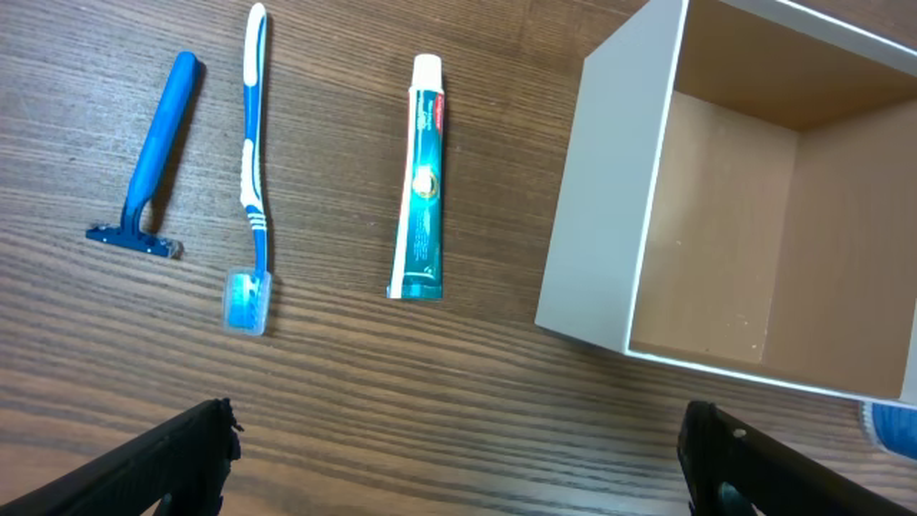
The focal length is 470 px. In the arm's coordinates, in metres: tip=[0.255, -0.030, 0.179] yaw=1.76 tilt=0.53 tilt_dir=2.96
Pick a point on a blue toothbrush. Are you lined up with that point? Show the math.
Blue toothbrush: at (247, 291)
Going straight down, the gripper lands at: (392, 323)
Gap right in the image ≈ -0.080 m
Gap up in the image ≈ 0.020 m
Image right, in the arm's axes = (cos(yaw), sin(yaw)) = (cos(1.76), sin(1.76)) = (-0.188, 0.982)
Image up, in the arm's axes = (-sin(yaw), cos(yaw)) = (-0.982, -0.188)
Move = gap right · image right + gap up · image up = -0.080 · (-0.188, 0.982) + 0.020 · (-0.982, -0.188) = (-0.005, -0.082) m
Goal = tip + move = (0.255, -0.030) + (-0.005, -0.082) = (0.250, -0.112) m
Length of the move = √((-0.005)² + (-0.082)²) = 0.082 m
Lined up (within 0.02 m)? 0.082 ≥ 0.02, so no
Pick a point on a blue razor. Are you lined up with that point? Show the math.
Blue razor: at (125, 235)
Going straight down, the gripper lands at: (392, 323)
Gap right in the image ≈ -0.142 m
Gap up in the image ≈ 0.050 m
Image right, in the arm's axes = (cos(yaw), sin(yaw)) = (cos(1.76), sin(1.76)) = (-0.188, 0.982)
Image up, in the arm's axes = (-sin(yaw), cos(yaw)) = (-0.982, -0.188)
Move = gap right · image right + gap up · image up = -0.142 · (-0.188, 0.982) + 0.050 · (-0.982, -0.188) = (-0.022, -0.149) m
Goal = tip + move = (0.255, -0.030) + (-0.022, -0.149) = (0.233, -0.179) m
Length of the move = √((-0.022)² + (-0.149)²) = 0.151 m
Lined up (within 0.02 m)? 0.151 ≥ 0.02, so no
